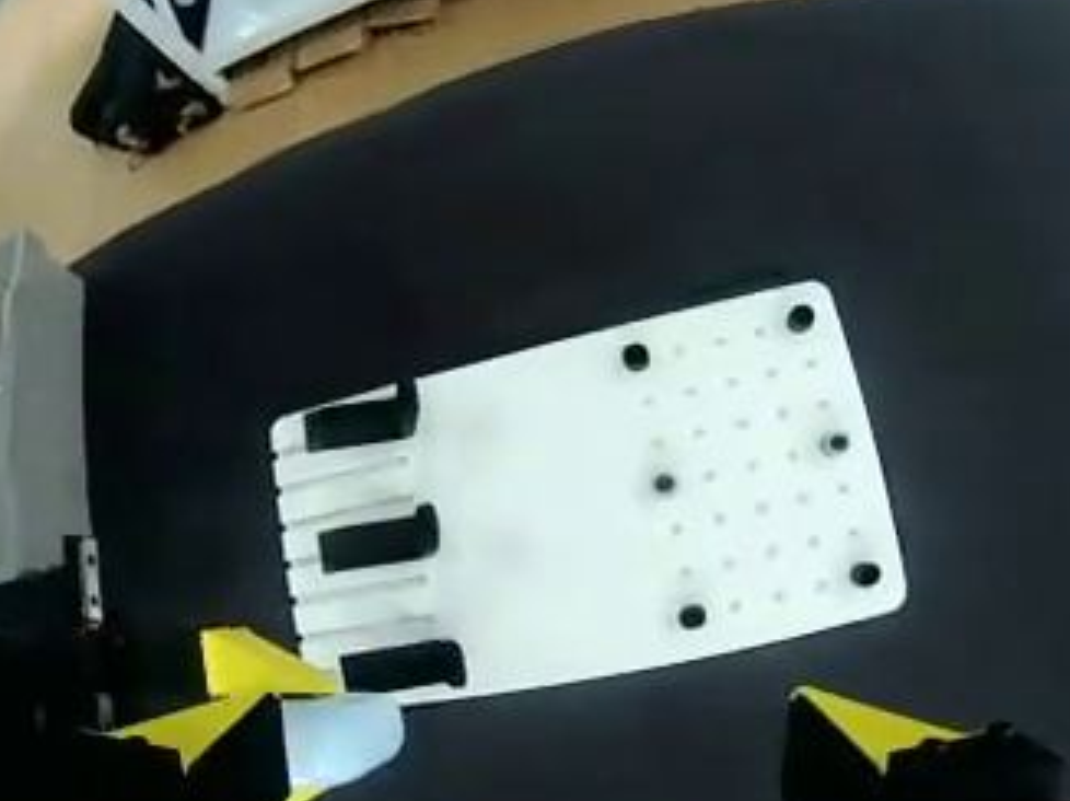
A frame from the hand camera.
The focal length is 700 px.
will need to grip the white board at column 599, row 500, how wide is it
15.9 cm
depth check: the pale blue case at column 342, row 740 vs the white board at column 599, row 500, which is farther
the white board
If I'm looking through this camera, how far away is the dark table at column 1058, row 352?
28.6 cm
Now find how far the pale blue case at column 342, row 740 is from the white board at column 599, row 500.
17.9 cm
